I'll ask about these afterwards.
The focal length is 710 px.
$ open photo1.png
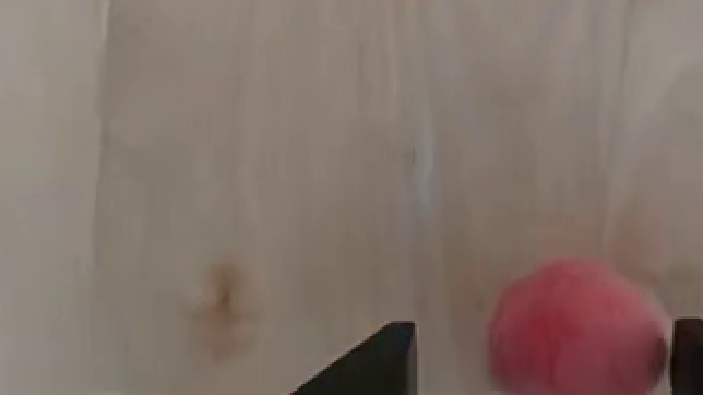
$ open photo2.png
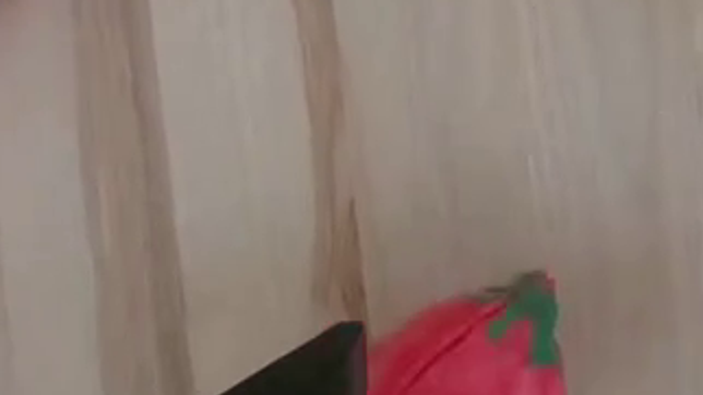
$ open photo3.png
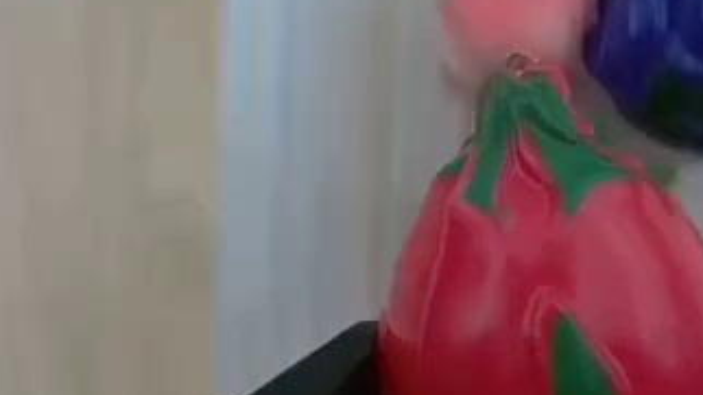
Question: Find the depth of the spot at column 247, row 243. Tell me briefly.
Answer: Roughly 15.9 cm from the viewpoint.

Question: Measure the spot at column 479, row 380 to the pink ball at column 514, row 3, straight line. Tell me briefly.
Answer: They're about 7.5 cm apart.

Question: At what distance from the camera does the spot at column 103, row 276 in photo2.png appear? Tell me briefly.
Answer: About 19.7 cm.

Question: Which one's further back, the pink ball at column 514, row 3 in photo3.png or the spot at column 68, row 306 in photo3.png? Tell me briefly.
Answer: The spot at column 68, row 306 in photo3.png sits farther back.

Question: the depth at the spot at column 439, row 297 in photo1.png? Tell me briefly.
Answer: I'd estimate 12.8 cm.

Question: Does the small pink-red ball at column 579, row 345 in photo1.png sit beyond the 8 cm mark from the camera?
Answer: yes

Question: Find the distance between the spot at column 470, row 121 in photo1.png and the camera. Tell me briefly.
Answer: Somewhere near 12.6 cm.

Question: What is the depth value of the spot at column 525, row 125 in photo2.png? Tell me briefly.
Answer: 18.3 cm from the camera.

